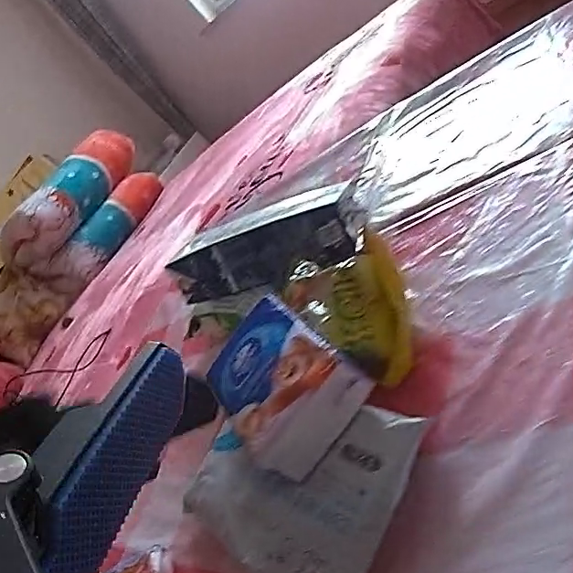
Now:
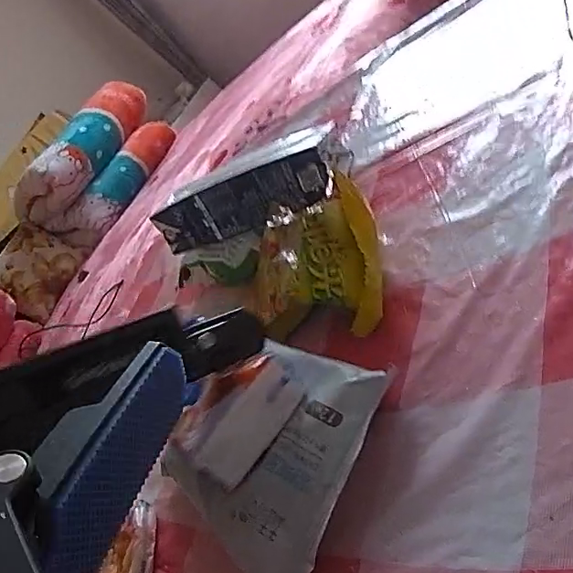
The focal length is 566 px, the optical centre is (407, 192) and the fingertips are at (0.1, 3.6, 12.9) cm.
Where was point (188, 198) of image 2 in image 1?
[204, 249]
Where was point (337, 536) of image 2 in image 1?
out of view
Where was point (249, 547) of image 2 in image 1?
out of view
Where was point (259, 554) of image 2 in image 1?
out of view
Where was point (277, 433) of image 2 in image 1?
[313, 478]
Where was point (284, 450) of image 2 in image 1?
[322, 495]
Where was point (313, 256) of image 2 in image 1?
[344, 310]
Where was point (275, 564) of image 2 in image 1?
out of view
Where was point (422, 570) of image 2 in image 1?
out of view
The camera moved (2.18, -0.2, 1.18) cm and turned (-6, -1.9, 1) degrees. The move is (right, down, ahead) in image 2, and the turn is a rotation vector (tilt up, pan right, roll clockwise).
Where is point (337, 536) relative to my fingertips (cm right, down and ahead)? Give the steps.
In image 1: out of view, so can't triangulate
Estimated depth ≈ 16.6 cm
Right of the camera ≈ -2.4 cm
Down from the camera ≈ 11.7 cm
From the fingertips = (right, down, depth) - fingertips = (-2.4, 11.7, 16.6) - (0.1, 3.6, 12.9) = (-2.5, 8.1, 3.7) cm
Between the fingers? no
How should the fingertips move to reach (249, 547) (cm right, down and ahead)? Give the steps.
In image 1: out of view, so can't triangulate
Estimated depth ≈ 16.9 cm
Right of the camera ≈ -5.7 cm
Down from the camera ≈ 12.8 cm
From the fingertips = (right, down, depth) - fingertips = (-5.7, 12.8, 16.9) - (0.1, 3.6, 12.9) = (-5.8, 9.2, 4.0) cm
Between the fingers? no
